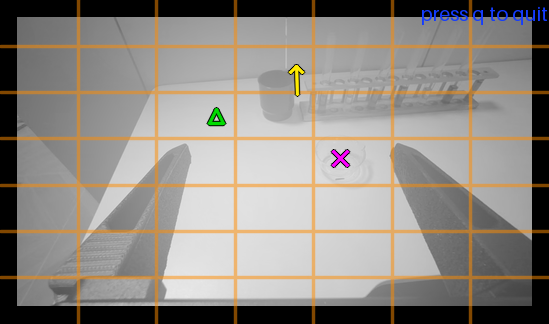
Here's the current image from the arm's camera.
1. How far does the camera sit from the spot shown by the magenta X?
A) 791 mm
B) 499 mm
B) 499 mm
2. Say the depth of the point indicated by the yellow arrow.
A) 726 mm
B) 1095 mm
A) 726 mm
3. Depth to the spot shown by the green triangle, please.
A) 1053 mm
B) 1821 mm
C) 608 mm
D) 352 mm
C) 608 mm
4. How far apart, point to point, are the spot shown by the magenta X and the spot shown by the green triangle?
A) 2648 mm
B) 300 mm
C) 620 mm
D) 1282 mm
B) 300 mm
